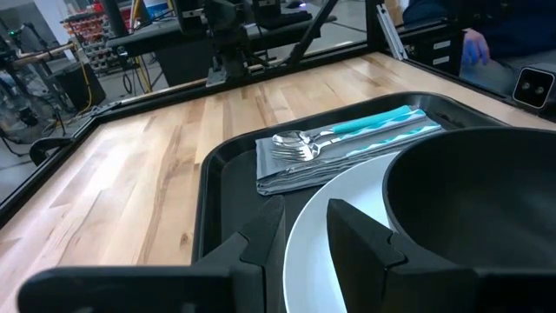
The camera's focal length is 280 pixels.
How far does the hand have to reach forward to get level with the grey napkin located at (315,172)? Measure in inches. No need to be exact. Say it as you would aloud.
Eight inches.
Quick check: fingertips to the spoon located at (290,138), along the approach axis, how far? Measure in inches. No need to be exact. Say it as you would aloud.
Eleven inches.
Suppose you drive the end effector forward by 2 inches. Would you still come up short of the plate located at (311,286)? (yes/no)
Yes.
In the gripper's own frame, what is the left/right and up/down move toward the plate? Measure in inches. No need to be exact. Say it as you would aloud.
Right by zero inches, down by four inches.
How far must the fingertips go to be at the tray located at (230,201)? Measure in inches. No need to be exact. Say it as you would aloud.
Nine inches.
